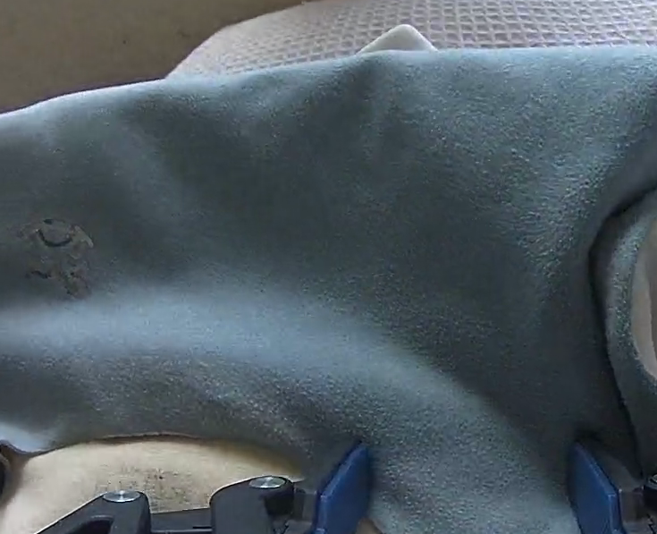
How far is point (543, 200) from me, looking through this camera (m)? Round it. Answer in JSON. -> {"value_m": 0.15}
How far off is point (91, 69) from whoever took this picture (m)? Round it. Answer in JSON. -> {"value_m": 0.63}
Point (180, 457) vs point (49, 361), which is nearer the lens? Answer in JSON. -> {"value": "point (180, 457)"}
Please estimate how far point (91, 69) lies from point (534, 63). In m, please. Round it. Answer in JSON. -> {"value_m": 0.57}
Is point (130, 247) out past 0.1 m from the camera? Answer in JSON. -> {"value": true}
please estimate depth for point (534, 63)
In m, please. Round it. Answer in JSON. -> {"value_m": 0.17}
